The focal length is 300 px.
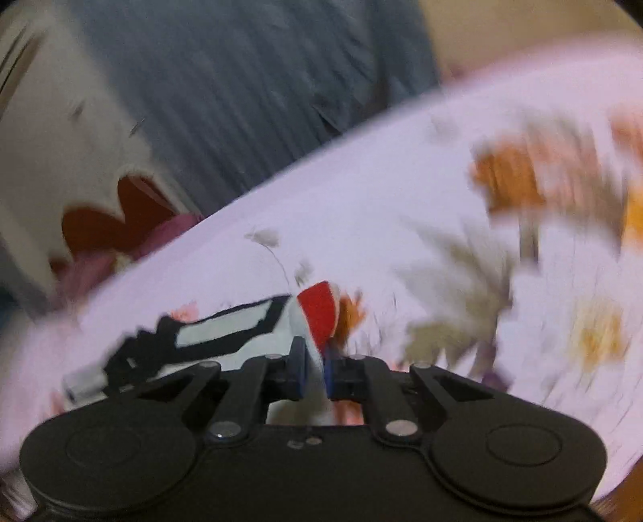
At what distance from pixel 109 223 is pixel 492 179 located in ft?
6.248

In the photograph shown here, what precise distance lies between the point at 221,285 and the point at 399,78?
3.918ft

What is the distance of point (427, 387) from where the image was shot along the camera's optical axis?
7.4 cm

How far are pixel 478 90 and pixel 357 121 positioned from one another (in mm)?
935

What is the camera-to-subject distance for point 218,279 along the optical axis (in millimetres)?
296

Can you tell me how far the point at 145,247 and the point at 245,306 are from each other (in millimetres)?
1598

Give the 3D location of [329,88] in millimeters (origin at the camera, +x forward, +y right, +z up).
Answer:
(1110, 54, 792)

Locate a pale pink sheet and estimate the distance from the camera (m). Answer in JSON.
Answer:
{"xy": [361, 209], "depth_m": 0.255}

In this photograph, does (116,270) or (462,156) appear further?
(116,270)

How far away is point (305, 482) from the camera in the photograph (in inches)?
1.71

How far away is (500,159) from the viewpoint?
0.676 feet

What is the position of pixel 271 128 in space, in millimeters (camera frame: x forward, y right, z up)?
(1234, -207, 654)

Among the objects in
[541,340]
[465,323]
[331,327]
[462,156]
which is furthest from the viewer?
[462,156]

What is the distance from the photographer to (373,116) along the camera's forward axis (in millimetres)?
1126

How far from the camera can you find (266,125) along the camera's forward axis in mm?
1222

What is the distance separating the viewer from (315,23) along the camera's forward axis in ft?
2.986

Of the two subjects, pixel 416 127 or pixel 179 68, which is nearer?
pixel 416 127

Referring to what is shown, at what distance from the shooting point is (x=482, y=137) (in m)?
0.237
